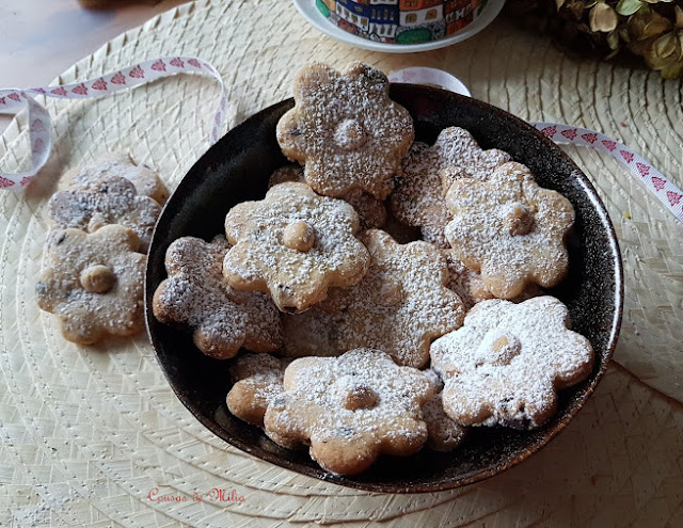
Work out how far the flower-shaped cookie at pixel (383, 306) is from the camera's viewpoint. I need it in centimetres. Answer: approx. 40.6 cm
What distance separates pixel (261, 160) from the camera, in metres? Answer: approx. 0.441 m
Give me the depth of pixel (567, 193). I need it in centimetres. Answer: approx. 41.6 cm
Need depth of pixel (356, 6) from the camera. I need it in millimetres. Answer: approx. 500 mm
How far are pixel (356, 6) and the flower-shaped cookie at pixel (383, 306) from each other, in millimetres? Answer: approx. 168 mm
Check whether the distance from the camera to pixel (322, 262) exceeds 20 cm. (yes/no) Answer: yes
